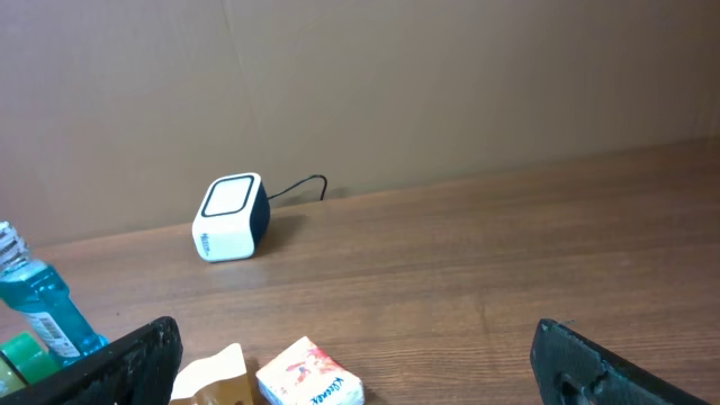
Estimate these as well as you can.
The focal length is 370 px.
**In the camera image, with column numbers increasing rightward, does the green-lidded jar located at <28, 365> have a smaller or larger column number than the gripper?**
Smaller.

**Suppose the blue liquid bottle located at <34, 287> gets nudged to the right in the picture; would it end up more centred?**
Yes.

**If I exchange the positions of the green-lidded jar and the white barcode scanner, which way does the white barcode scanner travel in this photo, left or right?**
Left.

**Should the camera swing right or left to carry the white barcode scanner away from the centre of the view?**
Right.

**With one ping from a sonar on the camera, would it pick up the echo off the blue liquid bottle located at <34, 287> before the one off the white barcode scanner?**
Yes.

